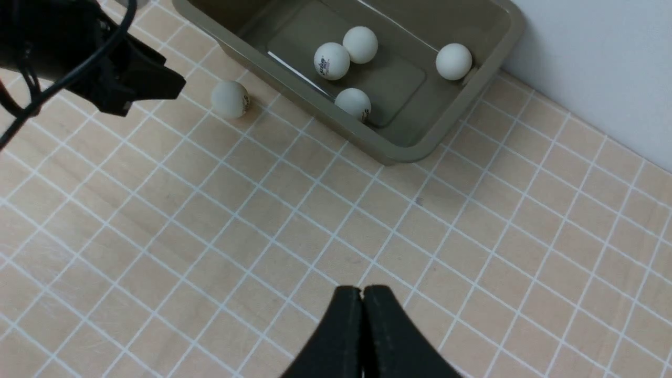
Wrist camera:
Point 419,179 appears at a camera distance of 515 mm.
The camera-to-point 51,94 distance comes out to 319 mm.
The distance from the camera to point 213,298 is 455 mm.
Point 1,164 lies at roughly 488 mm from the camera.
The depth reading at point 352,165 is 516 mm.
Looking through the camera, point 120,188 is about 488 mm away.
